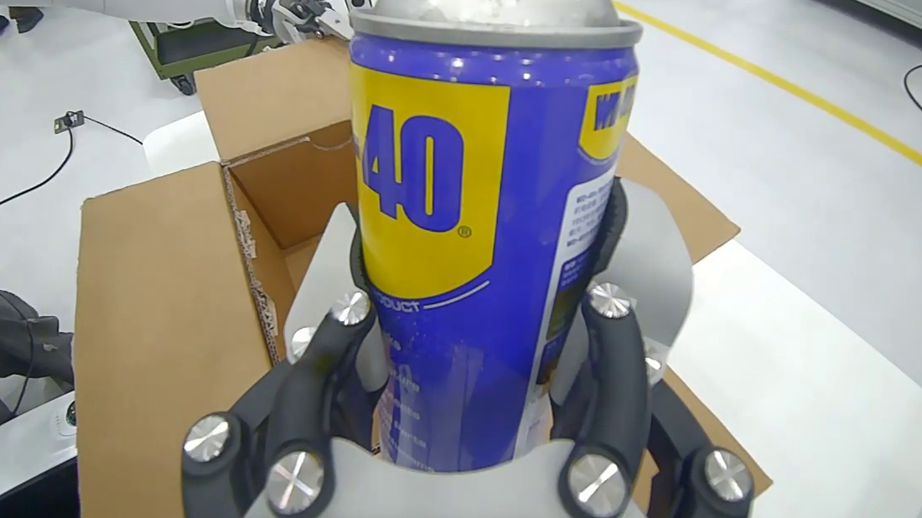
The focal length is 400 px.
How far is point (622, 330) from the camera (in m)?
0.078
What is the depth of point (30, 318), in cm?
73.4
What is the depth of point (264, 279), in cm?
34.3
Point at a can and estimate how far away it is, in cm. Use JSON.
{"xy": [494, 84], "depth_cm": 6.7}
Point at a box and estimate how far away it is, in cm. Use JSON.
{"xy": [193, 265], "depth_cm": 30.4}
